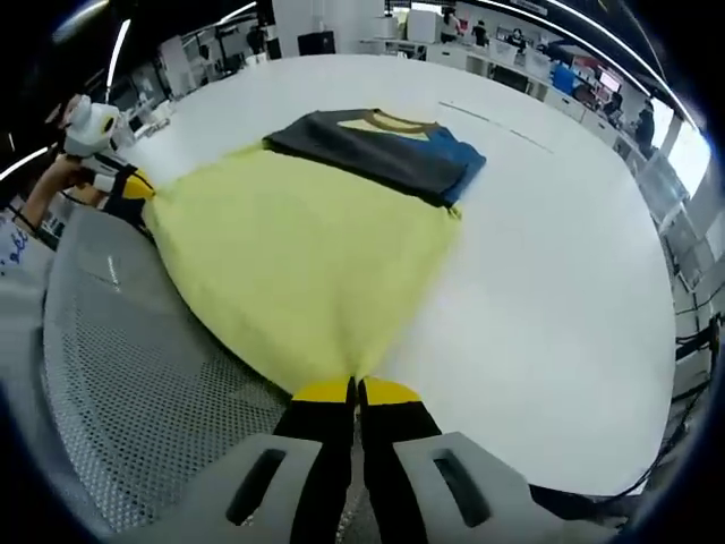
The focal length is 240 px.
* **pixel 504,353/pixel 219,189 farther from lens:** Pixel 219,189.
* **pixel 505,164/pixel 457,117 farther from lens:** Pixel 457,117.
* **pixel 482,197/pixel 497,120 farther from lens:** Pixel 497,120.
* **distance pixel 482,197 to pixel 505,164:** 120 mm.
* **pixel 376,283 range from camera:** 192 mm.
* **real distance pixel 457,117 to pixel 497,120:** 118 mm.
